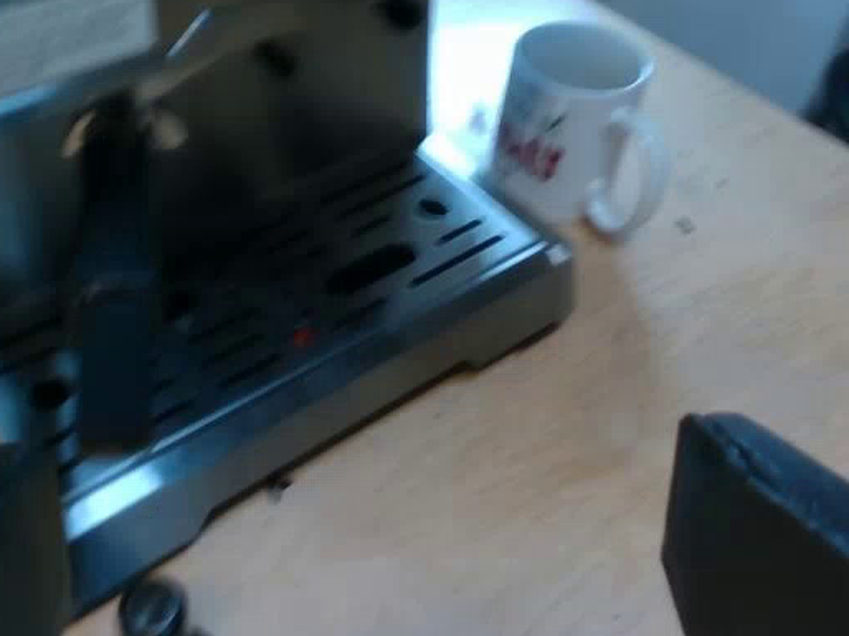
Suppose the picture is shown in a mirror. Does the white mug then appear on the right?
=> no
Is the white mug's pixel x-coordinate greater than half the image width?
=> yes
